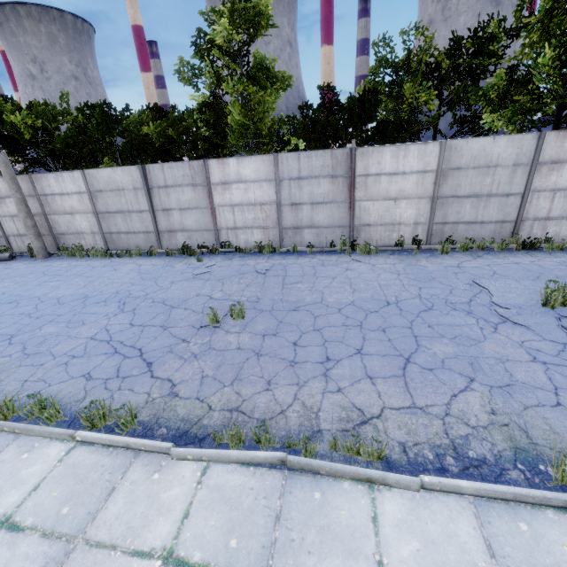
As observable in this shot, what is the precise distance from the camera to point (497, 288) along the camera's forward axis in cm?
729

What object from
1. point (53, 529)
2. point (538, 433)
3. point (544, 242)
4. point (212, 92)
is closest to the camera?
point (53, 529)

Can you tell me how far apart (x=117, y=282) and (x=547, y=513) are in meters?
11.2

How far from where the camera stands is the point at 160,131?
1320 centimetres

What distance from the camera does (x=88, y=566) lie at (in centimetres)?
272

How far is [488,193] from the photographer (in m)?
9.95

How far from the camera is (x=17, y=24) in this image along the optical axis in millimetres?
71500

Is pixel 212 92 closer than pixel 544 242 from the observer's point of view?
No

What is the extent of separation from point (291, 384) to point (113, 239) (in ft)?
41.6

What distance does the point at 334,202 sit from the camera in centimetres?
1109

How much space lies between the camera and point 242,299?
788 centimetres

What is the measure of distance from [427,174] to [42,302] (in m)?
13.3

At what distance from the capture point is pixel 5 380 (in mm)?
5379

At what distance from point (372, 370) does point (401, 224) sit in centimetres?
769

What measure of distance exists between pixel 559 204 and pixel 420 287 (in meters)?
6.70

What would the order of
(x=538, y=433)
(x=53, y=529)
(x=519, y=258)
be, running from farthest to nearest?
1. (x=519, y=258)
2. (x=538, y=433)
3. (x=53, y=529)

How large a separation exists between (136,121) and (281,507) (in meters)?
16.7

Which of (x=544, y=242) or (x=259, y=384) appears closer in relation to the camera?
(x=259, y=384)

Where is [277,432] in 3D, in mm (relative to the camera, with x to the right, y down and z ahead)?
(-80, 2065, 3922)

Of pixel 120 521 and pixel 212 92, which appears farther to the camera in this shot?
pixel 212 92

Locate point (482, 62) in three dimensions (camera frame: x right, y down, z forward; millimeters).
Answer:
(9093, -10105, 12961)

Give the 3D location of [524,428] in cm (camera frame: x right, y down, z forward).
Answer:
(317, 190, 372)

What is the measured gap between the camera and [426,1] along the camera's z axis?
62.5 metres
